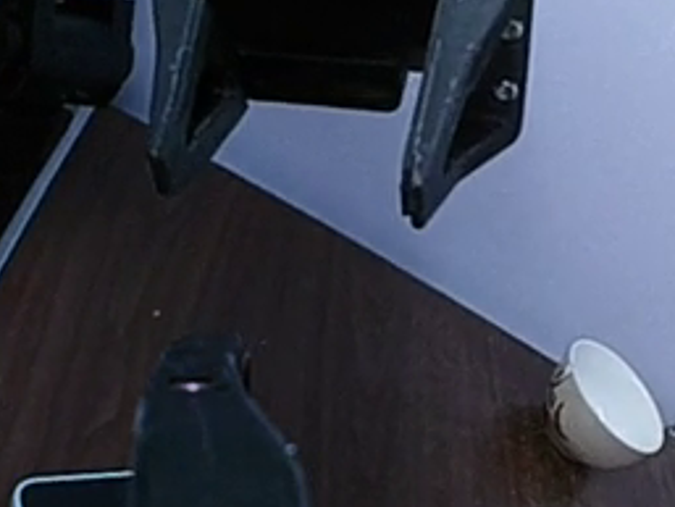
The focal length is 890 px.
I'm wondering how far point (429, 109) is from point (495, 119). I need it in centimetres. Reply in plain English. Just about 4.9 cm.
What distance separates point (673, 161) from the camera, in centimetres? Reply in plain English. That's 78.8 cm.
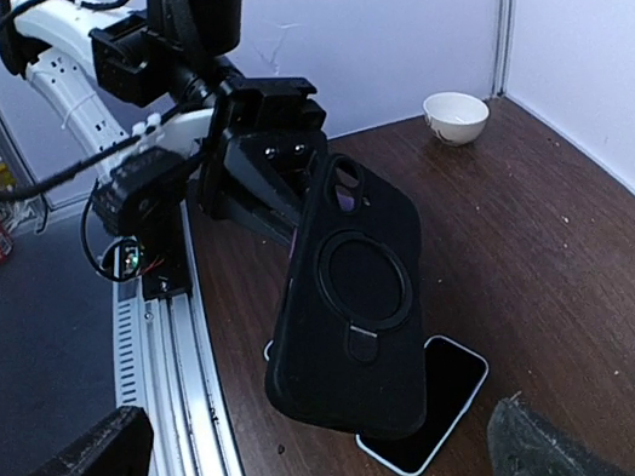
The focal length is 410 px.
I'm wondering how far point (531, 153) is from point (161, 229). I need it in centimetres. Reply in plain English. Just about 63.2 cm.
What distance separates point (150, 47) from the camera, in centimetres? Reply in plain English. That's 27.0 cm.
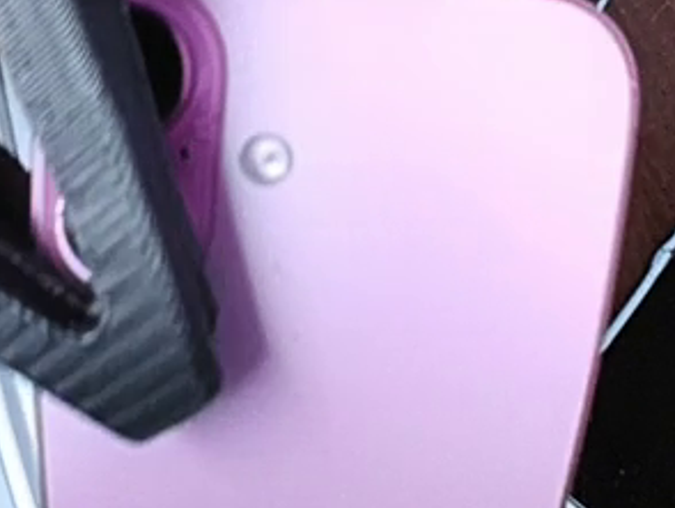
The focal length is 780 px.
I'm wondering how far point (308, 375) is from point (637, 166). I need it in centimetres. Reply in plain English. Just about 21.6 cm.
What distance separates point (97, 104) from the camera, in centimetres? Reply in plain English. That's 7.0 cm.
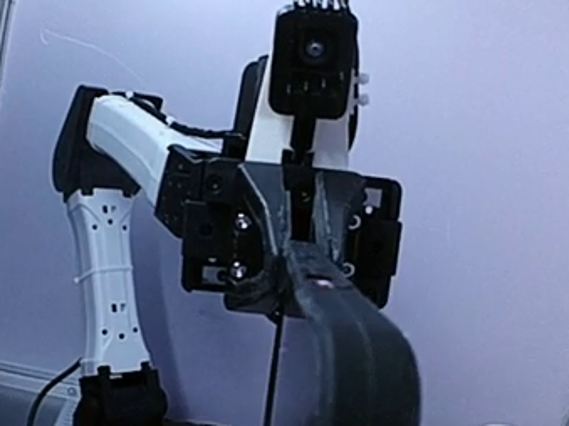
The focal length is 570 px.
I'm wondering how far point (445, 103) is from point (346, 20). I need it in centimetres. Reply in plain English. Just about 57.2 cm.
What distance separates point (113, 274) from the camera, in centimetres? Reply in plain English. That's 55.9 cm.
